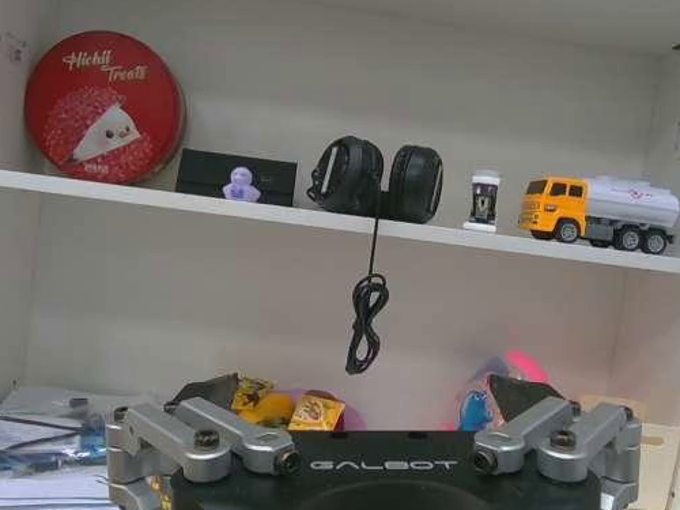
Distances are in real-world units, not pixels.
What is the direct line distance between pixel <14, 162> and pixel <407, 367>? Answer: Around 66.1 centimeters
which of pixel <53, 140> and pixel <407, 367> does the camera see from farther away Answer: Pixel <407, 367>
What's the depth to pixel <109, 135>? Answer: Around 74.9 centimeters
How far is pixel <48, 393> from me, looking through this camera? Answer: Around 78.2 centimeters
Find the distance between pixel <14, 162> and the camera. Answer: Around 74.0 centimeters
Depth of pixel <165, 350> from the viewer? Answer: Around 84.8 centimeters
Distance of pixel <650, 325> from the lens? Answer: Around 79.4 centimeters
